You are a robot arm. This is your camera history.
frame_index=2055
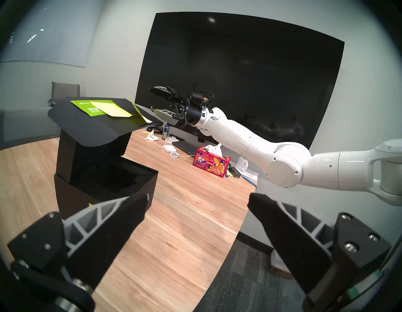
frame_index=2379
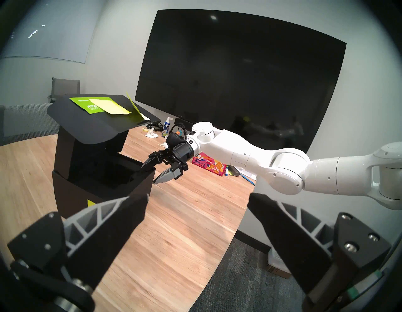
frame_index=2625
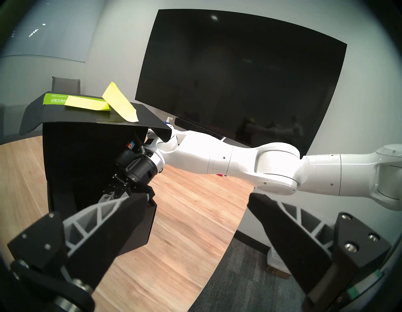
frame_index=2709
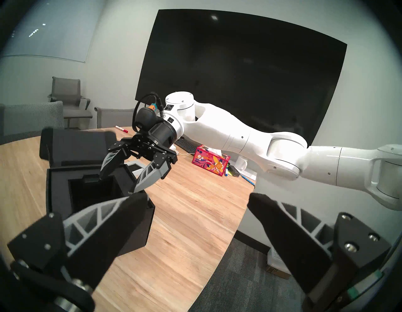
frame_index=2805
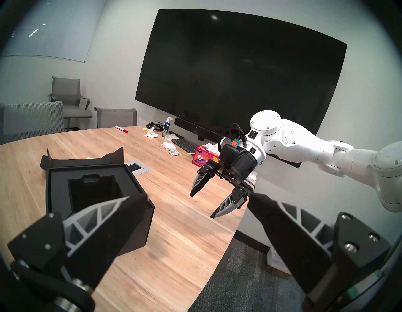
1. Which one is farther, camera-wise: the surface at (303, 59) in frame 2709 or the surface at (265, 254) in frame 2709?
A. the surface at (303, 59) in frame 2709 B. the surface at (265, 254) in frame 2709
B. the surface at (265, 254) in frame 2709
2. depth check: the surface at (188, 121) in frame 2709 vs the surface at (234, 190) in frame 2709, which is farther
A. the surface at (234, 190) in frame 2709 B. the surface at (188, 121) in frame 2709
A. the surface at (234, 190) in frame 2709
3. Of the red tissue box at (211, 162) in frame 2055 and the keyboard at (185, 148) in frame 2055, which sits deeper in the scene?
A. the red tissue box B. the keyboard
B. the keyboard
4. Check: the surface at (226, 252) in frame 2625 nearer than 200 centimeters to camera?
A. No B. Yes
B. Yes
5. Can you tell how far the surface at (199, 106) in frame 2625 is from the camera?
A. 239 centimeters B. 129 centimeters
B. 129 centimeters
